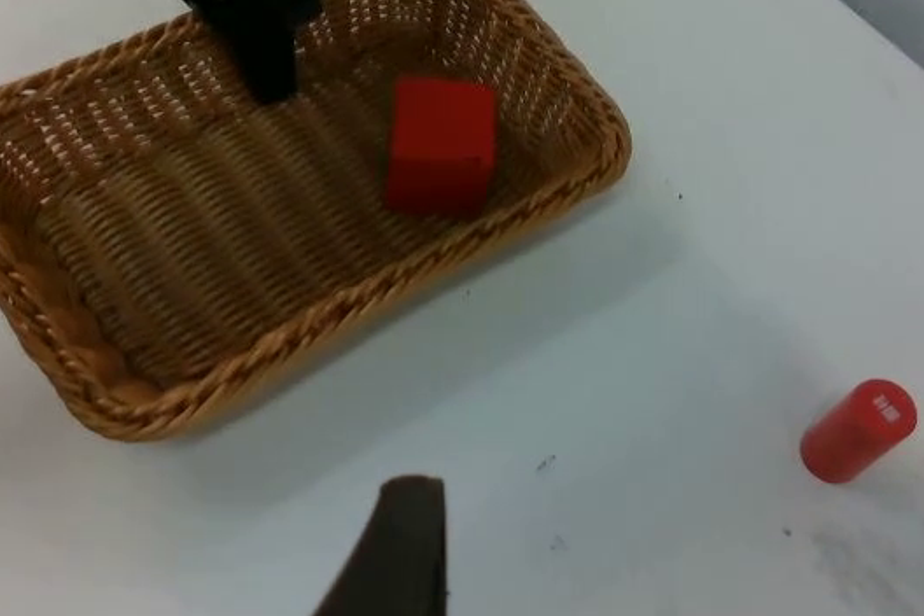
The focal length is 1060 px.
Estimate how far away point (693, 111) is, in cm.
61.4
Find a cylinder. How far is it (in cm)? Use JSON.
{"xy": [872, 419], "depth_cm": 45.4}
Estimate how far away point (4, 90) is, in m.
0.495
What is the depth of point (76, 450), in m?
0.478
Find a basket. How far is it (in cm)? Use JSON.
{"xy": [175, 235], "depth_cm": 52.5}
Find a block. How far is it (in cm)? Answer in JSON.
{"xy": [443, 118], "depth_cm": 50.9}
